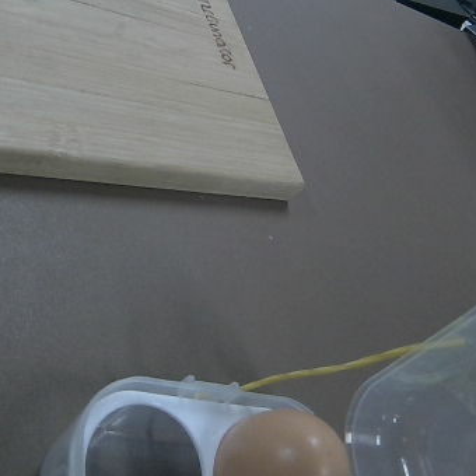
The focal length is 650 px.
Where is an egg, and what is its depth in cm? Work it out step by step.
Position in the image: (279, 455)
Edge pixels: (216, 456), (346, 456)
Apparent size = 346 - 216 = 130 px
Actual size ~ 4.2 cm
Distance = focal length * actual size / apparent size = 650 * 4.2 / 130 = 21.0 cm
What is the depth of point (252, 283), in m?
0.320
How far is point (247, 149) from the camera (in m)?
0.356
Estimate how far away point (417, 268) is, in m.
0.408
